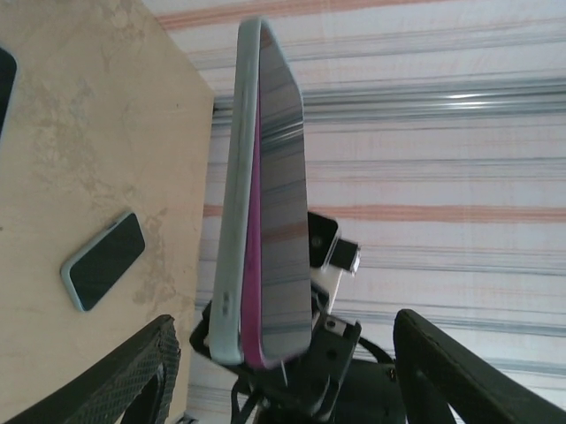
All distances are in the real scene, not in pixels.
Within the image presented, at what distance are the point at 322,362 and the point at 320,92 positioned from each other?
0.692m

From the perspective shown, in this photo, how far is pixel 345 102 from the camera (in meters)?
0.799

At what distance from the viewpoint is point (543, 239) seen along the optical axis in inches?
27.08

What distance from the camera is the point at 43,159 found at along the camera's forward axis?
0.377 metres

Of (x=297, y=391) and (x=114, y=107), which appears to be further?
(x=114, y=107)

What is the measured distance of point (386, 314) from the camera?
0.724m

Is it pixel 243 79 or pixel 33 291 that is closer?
pixel 243 79

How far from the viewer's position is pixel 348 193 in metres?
0.785

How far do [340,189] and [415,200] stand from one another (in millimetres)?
165

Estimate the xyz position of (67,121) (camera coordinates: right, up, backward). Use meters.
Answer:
(-0.253, 0.106, -0.408)

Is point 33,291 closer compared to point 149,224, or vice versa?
point 33,291

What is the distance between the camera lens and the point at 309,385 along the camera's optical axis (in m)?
0.200

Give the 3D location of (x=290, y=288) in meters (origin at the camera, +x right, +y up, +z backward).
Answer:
(0.005, -0.034, -0.148)

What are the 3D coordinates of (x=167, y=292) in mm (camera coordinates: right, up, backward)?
(-206, -153, -632)

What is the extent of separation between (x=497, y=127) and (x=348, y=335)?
72.0cm

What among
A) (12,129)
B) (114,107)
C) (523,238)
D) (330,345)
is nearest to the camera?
(330,345)

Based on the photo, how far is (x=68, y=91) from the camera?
1.337 ft

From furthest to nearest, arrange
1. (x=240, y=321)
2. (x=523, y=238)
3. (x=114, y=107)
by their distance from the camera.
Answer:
(x=523, y=238) → (x=114, y=107) → (x=240, y=321)

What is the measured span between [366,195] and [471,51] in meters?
0.337

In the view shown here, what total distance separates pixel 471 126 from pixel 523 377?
0.517 m

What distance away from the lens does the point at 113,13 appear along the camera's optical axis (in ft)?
1.574

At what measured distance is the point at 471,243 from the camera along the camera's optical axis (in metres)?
0.714

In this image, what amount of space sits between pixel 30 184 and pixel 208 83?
0.504 metres
